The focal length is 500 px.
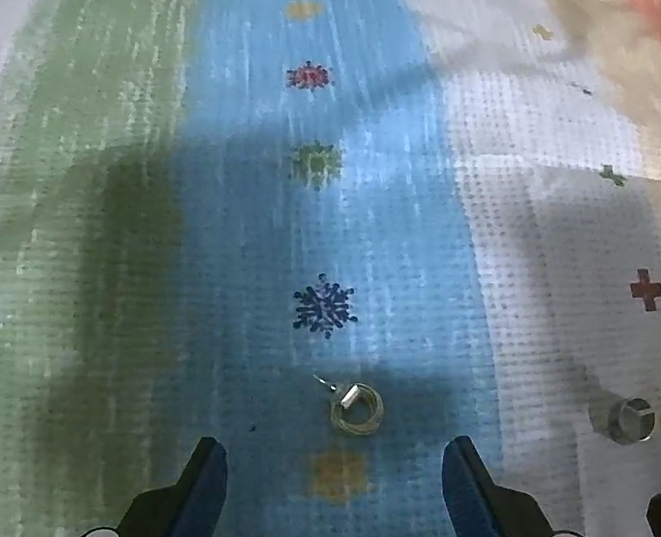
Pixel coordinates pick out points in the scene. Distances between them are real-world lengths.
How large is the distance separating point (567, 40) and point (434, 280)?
196 millimetres

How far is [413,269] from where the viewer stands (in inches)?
7.14

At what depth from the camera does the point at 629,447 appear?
15.9cm

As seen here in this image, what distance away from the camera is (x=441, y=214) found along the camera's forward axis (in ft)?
0.631

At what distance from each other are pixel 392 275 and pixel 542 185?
8.4 cm

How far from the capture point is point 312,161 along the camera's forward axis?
0.197 m

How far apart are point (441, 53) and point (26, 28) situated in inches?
9.20

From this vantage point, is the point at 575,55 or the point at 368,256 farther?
the point at 575,55

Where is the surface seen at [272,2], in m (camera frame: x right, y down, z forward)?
(-0.031, -0.147, 0.244)

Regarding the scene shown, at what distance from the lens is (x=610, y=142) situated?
0.718 ft

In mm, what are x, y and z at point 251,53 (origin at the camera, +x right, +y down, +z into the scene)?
(-38, -106, 225)

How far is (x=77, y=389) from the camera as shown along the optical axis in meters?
0.149

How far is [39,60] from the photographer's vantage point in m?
0.215

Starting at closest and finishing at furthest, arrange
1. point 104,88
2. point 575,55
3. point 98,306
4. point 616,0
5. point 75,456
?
1. point 75,456
2. point 98,306
3. point 104,88
4. point 575,55
5. point 616,0

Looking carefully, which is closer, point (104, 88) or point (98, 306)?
point (98, 306)

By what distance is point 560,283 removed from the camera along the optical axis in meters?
0.185

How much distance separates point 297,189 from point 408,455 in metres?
0.107

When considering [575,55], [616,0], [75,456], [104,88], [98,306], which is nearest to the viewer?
[75,456]

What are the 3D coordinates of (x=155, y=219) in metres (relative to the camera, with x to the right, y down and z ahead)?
(-0.066, -0.020, 0.181)

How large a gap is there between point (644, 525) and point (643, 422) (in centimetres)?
4.2

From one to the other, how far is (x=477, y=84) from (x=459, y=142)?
41 mm

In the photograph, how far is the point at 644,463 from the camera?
0.157 meters

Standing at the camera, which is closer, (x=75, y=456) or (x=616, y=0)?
(x=75, y=456)
